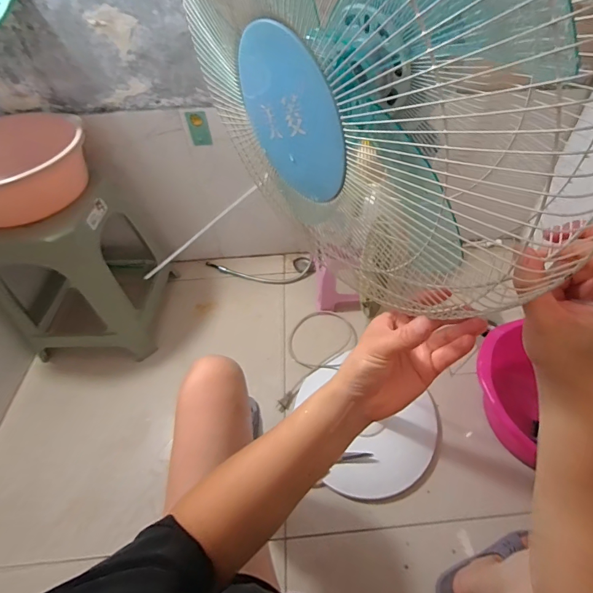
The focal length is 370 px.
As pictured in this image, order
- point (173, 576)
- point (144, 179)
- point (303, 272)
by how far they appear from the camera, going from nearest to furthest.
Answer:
point (173, 576) < point (144, 179) < point (303, 272)

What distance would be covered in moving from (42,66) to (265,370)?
3.419ft

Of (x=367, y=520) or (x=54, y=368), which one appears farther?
(x=54, y=368)

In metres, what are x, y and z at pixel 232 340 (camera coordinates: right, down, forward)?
(-0.208, 0.133, 1.301)

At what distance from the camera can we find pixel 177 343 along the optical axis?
4.246 ft

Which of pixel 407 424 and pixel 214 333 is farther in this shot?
pixel 214 333

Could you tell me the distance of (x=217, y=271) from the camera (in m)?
1.51

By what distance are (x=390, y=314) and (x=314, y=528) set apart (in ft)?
2.59

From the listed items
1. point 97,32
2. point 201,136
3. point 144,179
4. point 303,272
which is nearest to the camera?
point 97,32

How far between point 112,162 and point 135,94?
0.22 meters

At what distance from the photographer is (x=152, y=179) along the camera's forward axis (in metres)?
1.25

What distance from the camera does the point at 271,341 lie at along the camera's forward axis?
129.1 cm

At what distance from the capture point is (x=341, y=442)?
0.36 meters

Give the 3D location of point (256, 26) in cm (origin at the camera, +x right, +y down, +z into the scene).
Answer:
(-2.7, -18.4, 23.1)

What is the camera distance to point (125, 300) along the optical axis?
1173 millimetres

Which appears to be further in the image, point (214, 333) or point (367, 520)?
point (214, 333)

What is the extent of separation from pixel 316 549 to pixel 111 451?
0.62 meters

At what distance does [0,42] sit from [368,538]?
4.903ft

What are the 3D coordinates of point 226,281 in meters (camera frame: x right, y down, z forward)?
(-0.264, -0.074, 1.470)

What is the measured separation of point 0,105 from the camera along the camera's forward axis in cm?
102.3

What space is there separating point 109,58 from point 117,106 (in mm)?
146

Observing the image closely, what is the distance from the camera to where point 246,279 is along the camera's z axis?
1474mm

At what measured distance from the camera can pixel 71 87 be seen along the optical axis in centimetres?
101.1
